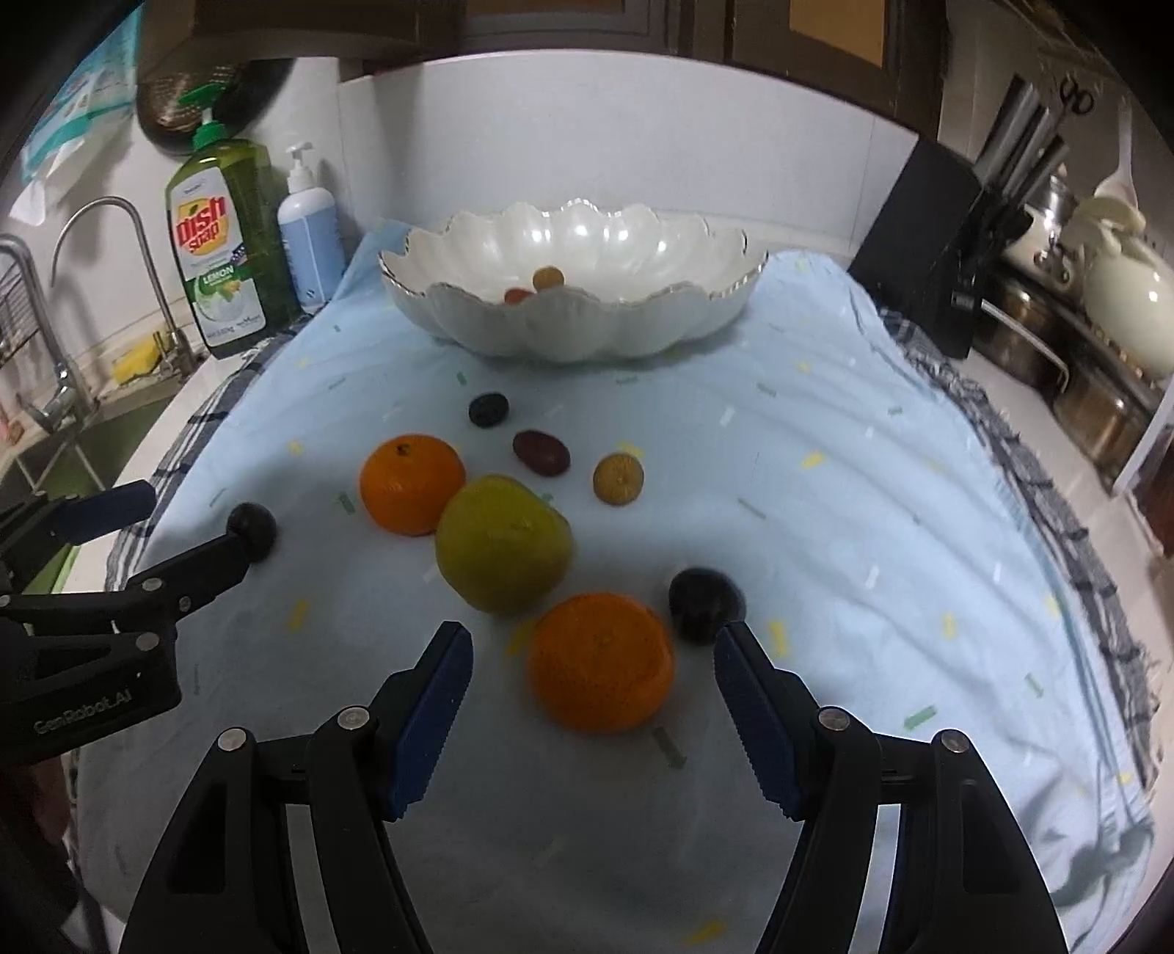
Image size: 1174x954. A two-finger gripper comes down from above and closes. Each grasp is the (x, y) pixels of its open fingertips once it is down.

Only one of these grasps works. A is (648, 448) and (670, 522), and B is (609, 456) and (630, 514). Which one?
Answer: B

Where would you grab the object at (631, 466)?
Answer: [[570, 487], [663, 481]]

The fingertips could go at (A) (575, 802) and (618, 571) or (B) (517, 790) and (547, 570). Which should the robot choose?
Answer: A

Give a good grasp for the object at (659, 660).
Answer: [[498, 666], [699, 682]]

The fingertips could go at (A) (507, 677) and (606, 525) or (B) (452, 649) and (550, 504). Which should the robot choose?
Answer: B

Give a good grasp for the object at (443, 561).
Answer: [[418, 590], [600, 547]]

